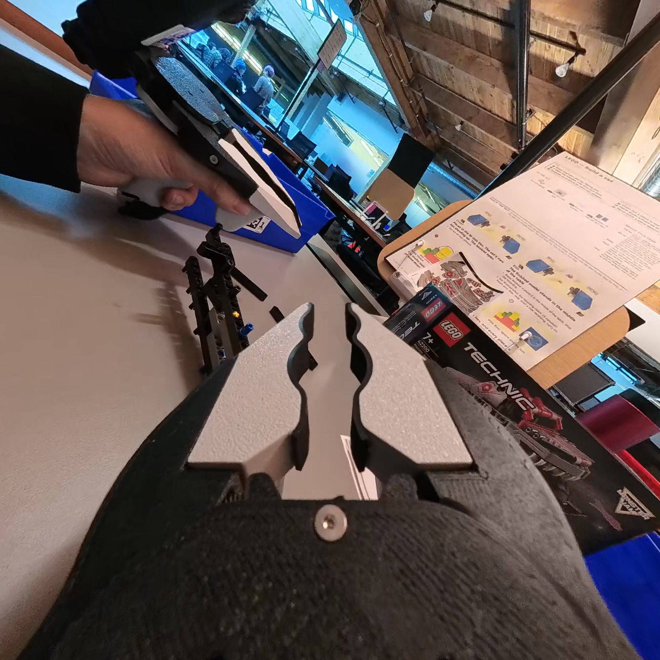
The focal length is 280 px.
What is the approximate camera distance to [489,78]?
4050mm

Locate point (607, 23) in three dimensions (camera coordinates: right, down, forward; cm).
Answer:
(238.5, -262.6, 237.6)

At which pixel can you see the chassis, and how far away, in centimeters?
[218, 303], 18.8 centimeters

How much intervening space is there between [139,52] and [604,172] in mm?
728

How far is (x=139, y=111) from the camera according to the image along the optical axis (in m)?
0.195

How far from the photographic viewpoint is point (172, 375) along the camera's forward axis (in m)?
0.176

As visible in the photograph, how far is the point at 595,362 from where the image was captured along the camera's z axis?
4.686m

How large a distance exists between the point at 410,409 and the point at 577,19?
4.339m

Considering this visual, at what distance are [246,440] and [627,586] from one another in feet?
1.535

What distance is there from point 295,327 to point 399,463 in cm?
6.4

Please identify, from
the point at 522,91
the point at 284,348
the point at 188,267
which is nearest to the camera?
the point at 284,348

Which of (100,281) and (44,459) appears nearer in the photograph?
(44,459)

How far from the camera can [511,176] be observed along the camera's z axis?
0.777 metres

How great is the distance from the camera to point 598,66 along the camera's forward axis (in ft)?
9.731

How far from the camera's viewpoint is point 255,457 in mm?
64

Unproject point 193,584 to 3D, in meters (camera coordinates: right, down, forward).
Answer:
(-0.021, 0.039, 0.043)

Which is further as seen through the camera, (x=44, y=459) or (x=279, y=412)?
(x=44, y=459)

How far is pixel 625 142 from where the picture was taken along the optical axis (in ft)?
8.708
